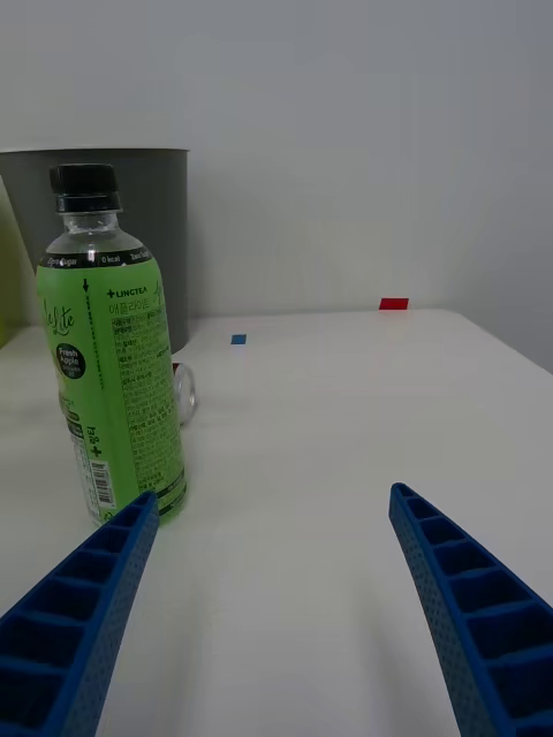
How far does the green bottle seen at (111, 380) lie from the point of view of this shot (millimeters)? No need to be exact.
231 mm
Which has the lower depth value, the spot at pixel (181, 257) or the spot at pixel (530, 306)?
the spot at pixel (181, 257)
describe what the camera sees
A green-labelled drink bottle with a black cap stands on the left, in front of a large gray container, with part of a small can-like object showing behind it. Small blue and red patches are farther back on the white surface. Two blue ribbed gripper fingers reach in from the bottom corners, with nothing between them.
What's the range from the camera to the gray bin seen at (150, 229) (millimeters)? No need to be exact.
470 mm
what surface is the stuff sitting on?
It's on a smooth white tabletop against a plain, pale wall.
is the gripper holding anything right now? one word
No
